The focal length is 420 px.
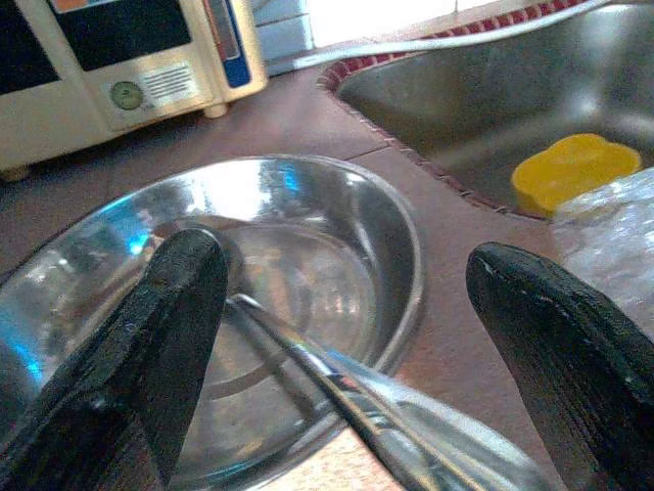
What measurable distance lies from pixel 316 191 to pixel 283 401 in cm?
10.1

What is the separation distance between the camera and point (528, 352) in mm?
80

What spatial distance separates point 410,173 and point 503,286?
0.529 feet

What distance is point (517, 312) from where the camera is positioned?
0.083m

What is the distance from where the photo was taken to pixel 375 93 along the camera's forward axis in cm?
43.2

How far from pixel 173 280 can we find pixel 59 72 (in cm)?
25.5

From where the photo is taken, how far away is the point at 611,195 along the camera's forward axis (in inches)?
6.07

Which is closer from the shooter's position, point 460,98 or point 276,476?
point 276,476

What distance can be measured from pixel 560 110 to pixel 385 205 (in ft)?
1.580

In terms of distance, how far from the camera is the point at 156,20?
0.872ft

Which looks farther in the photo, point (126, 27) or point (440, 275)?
point (126, 27)

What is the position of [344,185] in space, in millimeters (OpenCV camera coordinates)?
(7, -28, 191)

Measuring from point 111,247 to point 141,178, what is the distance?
98mm

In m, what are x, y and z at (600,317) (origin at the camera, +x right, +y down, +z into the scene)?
(0.044, 0.011, 0.067)

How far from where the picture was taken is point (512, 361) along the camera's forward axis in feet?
0.286

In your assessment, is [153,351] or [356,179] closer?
[153,351]

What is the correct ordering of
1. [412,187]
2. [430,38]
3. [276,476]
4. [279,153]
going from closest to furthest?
[276,476] → [412,187] → [279,153] → [430,38]

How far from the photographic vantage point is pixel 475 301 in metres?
0.103

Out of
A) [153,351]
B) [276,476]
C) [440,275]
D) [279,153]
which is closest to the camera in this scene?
[153,351]

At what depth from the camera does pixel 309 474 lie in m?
0.116

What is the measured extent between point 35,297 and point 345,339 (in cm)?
12.8

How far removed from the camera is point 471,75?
1.529 ft

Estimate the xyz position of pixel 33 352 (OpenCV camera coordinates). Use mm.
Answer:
(-116, 41, 162)
